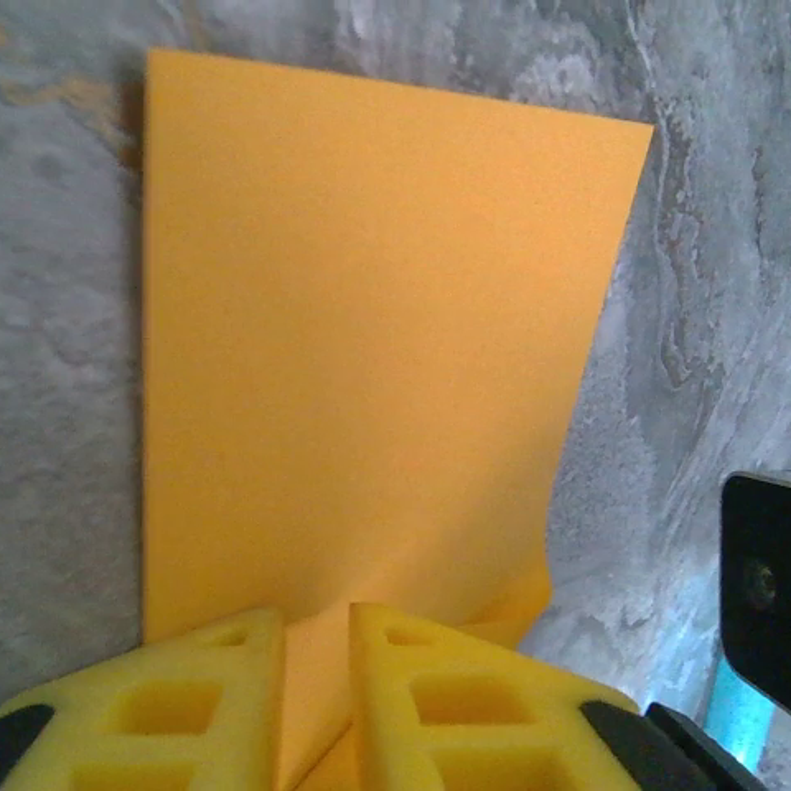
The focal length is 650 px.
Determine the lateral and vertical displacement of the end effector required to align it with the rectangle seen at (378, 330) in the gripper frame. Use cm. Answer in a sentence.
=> To line the gripper up with the rectangle seen at (378, 330) in its own frame, it should move 0.8 centimeters right and 4.3 centimeters up.
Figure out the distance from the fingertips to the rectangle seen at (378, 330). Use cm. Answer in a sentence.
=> The separation between the fingertips and the rectangle seen at (378, 330) measures 4.5 centimeters.
